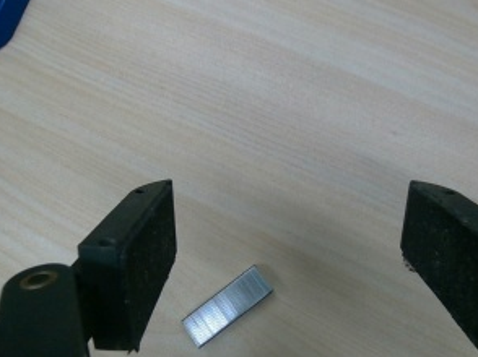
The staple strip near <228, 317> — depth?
approximately 139 mm
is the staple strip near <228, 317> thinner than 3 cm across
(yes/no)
yes
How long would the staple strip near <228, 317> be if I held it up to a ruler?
approximately 36 mm
